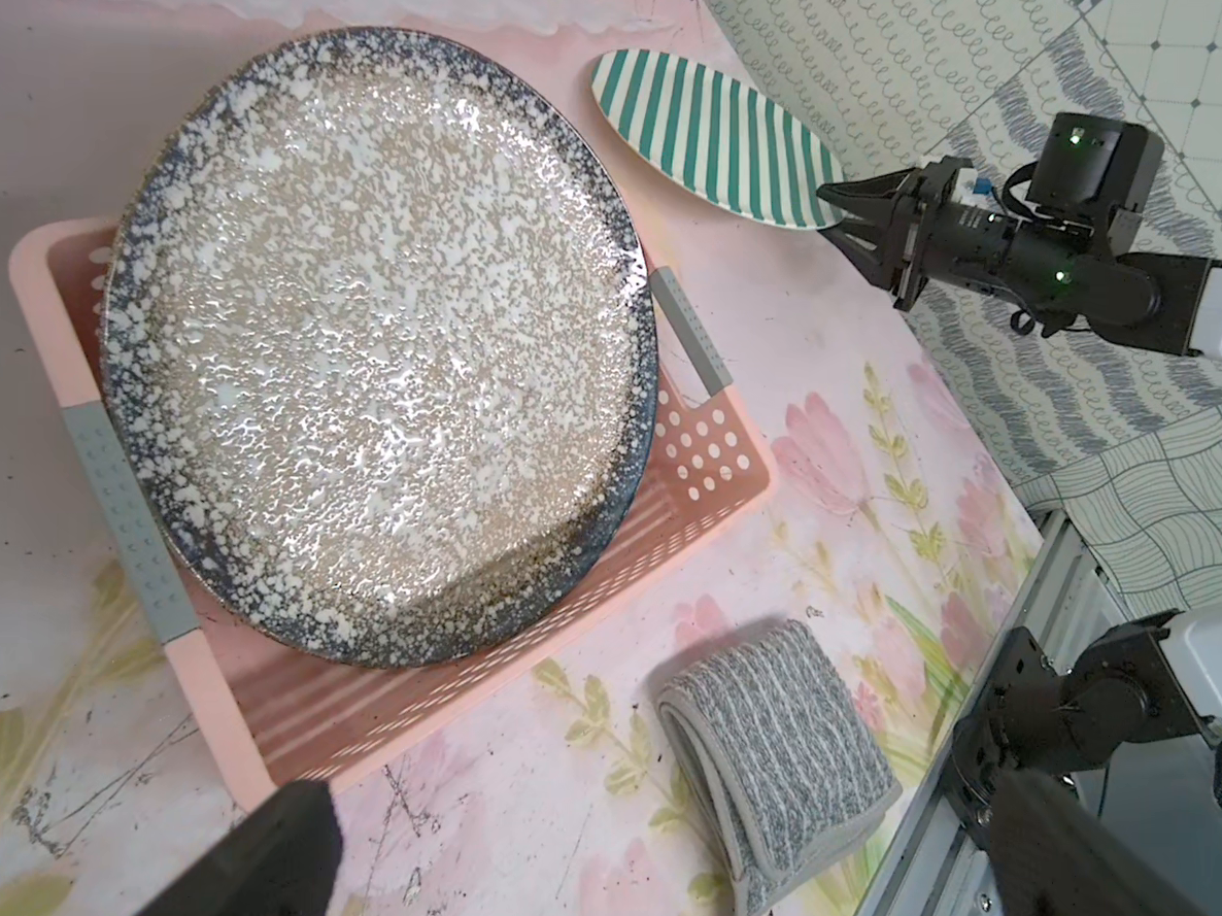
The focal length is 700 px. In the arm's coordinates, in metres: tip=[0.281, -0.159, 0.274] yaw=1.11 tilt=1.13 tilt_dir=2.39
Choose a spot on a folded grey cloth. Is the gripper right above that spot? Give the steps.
Folded grey cloth: pixel (781, 753)
Spot straight below the gripper: (329, 877)
Gap right in the image ≈ 0.217 m
Gap up in the image ≈ 0.058 m
Image right, in the arm's axes = (cos(yaw), sin(yaw)) = (cos(1.11), sin(1.11)) = (0.445, 0.896)
Image up, in the arm's axes = (-sin(yaw), cos(yaw)) = (-0.896, 0.445)
Move = gap right × image right + gap up × image up = 0.217 × (0.445, 0.896) + 0.058 × (-0.896, 0.445) = (0.045, 0.220) m
Goal = tip + move = (0.281, -0.159) + (0.045, 0.220) = (0.326, 0.061) m
Length of the move = √(0.045² + 0.220²) = 0.225 m
Lined up (within 0.02 m)? 0.225 ≥ 0.02, so no
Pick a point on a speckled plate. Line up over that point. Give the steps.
Speckled plate: pixel (374, 336)
Spot straight below the gripper: (329, 877)
Gap right in the image ≈ -0.041 m (measured parallel to the ground, though from here the point appears right of the landing spot)
Gap up in the image ≈ 0.195 m
Image right, in the arm's axes = (cos(yaw), sin(yaw)) = (cos(1.11), sin(1.11)) = (0.445, 0.896)
Image up, in the arm's axes = (-sin(yaw), cos(yaw)) = (-0.896, 0.445)
Move = gap right × image right + gap up × image up = -0.041 × (0.445, 0.896) + 0.195 × (-0.896, 0.445) = (-0.193, 0.050) m
Goal = tip + move = (0.281, -0.159) + (-0.193, 0.050) = (0.088, -0.109) m
Length of the move = √((-0.193)² + 0.050²) = 0.199 m
Lined up to begin with (within 0.02 m)? 0.199 ≥ 0.02, so no
